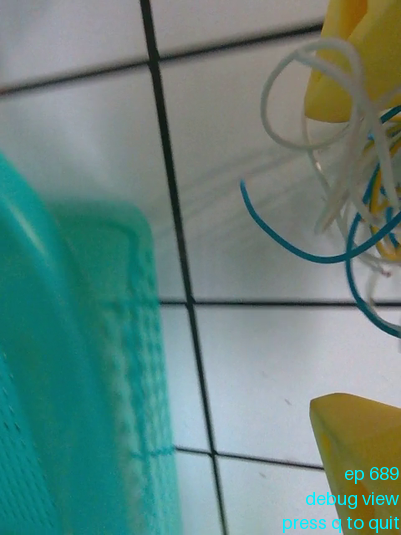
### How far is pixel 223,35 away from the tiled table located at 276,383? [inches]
Around 5.8 in

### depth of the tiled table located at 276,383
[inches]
Around 6.4 in

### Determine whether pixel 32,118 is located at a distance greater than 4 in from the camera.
Yes

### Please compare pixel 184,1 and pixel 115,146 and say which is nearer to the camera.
Pixel 184,1

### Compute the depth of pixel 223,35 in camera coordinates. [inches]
Around 4.4 in

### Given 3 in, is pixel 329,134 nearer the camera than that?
No

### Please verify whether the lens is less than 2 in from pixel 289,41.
No

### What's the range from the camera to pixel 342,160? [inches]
Around 4.6 in

